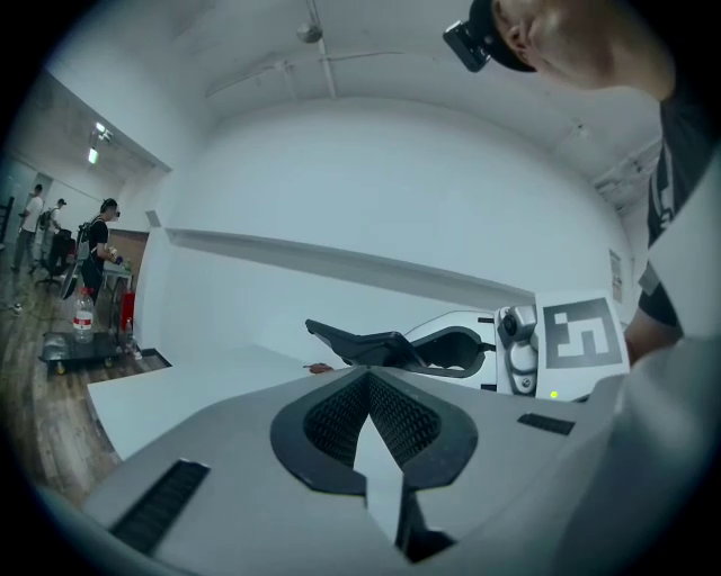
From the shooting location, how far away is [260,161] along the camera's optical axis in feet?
2.74

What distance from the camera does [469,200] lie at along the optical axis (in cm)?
61.9

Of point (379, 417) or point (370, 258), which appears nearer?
point (379, 417)

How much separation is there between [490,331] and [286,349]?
37.35 inches

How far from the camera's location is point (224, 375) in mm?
513

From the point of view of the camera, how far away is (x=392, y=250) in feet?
2.24

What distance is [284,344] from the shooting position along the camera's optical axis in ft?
2.83

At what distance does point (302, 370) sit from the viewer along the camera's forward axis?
74.2 centimetres

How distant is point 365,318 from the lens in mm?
806

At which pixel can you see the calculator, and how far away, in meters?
[358, 343], 0.156 meters

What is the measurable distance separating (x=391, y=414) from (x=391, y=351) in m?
0.07

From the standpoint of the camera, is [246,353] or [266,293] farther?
[266,293]

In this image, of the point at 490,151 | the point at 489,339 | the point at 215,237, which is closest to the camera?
the point at 489,339

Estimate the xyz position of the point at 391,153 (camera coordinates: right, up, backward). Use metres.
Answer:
(0.136, 0.624, -0.668)

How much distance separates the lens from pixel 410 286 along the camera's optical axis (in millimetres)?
779

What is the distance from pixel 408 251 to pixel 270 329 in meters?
0.83

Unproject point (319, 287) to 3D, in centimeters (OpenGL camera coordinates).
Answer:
(-21.8, -0.3, -84.8)

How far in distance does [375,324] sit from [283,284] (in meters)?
0.54
